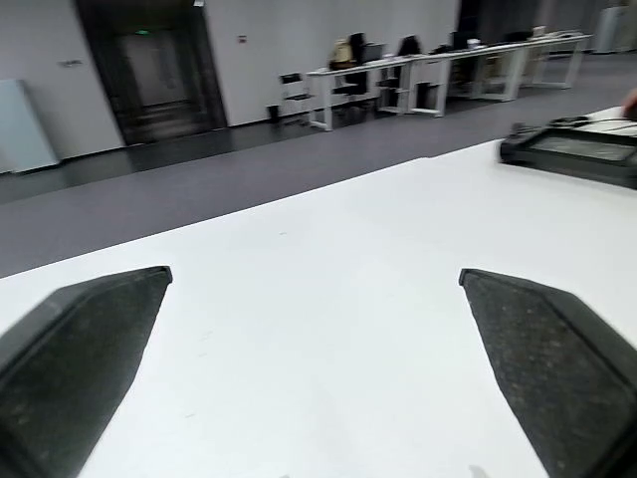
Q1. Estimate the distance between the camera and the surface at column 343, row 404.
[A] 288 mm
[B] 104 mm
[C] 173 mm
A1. [C] 173 mm

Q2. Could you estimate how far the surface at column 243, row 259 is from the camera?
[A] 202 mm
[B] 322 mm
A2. [B] 322 mm

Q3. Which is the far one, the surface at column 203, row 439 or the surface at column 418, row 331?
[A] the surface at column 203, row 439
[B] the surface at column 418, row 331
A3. [B] the surface at column 418, row 331

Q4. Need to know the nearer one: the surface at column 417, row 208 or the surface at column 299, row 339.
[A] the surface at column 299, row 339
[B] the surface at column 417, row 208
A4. [A] the surface at column 299, row 339

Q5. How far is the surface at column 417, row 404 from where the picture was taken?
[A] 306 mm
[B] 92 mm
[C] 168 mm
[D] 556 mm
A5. [C] 168 mm

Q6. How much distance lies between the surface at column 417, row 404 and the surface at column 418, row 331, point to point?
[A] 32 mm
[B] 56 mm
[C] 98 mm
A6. [B] 56 mm

